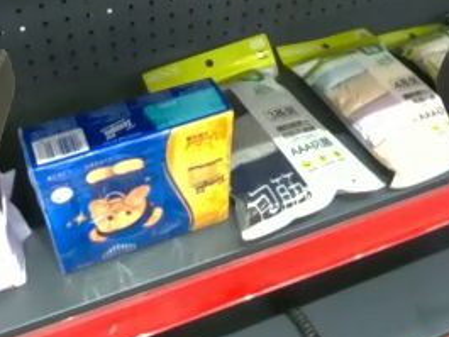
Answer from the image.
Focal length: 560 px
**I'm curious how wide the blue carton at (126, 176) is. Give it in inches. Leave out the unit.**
6.2

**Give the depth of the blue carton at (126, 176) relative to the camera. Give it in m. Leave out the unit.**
0.432

